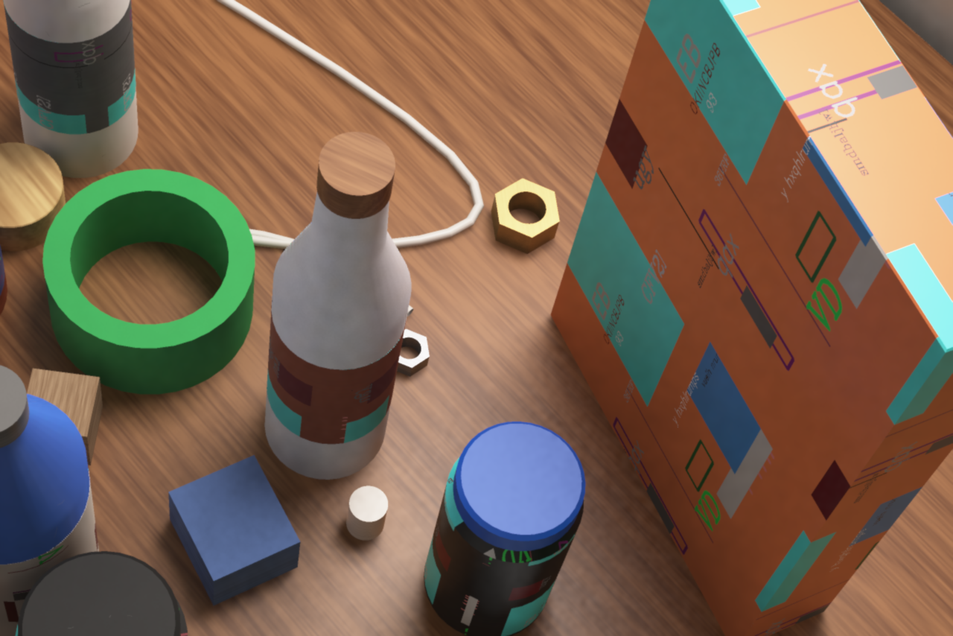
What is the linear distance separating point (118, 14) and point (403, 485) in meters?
0.26

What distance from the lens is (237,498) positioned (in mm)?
878

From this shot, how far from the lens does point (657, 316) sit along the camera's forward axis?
2.813ft

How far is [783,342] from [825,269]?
5.8cm

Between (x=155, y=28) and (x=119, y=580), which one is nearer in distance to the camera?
(x=119, y=580)

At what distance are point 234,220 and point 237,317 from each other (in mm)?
50

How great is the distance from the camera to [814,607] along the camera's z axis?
901 mm

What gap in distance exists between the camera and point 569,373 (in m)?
0.97

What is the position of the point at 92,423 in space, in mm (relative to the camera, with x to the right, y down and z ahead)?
(-182, 50, 897)

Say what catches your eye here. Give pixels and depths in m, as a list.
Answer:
- nut (421, 349): 0.953 m

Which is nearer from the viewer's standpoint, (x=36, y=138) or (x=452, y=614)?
(x=452, y=614)

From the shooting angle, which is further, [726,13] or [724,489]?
[724,489]

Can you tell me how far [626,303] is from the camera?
2.906 feet

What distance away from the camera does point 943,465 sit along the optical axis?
96.9 cm

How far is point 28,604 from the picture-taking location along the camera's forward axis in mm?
750

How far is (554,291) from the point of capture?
99.2 cm

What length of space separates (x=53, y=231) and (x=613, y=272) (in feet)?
0.89

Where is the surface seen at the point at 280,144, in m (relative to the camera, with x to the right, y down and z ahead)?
(-0.106, -0.094, 1.016)
